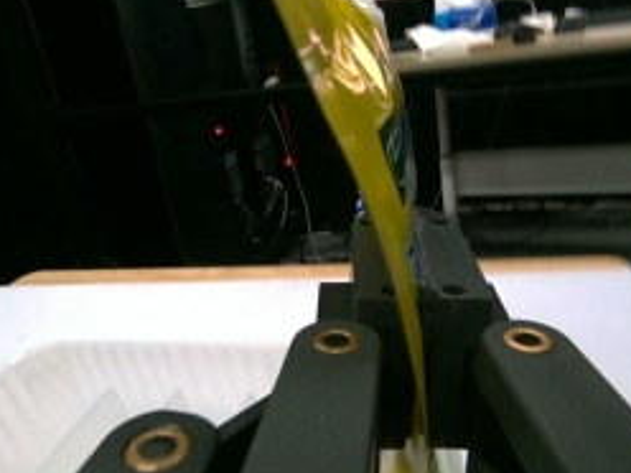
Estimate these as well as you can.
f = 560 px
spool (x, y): Spool not found.
